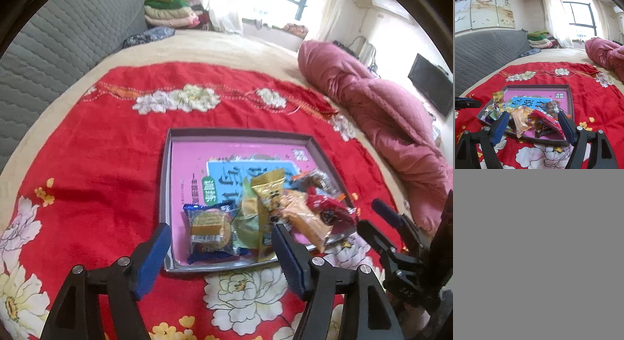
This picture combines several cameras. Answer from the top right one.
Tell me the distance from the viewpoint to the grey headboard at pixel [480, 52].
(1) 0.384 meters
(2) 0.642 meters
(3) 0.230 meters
(2) 0.642 meters
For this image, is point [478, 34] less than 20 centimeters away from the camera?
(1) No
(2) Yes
(1) No
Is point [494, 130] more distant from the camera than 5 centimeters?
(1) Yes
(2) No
(1) Yes
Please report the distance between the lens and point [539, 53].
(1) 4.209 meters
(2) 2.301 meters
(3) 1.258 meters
(3) 1.258 meters
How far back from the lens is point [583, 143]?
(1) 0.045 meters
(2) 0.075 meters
(1) 0.045 meters
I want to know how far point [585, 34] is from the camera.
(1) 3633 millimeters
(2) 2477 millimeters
(2) 2477 millimeters
